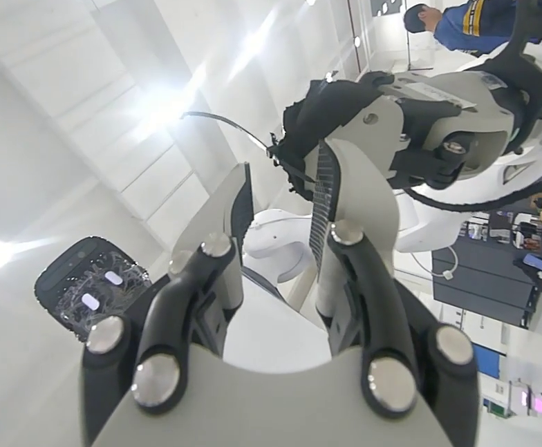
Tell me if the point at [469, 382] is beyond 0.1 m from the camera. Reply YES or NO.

NO

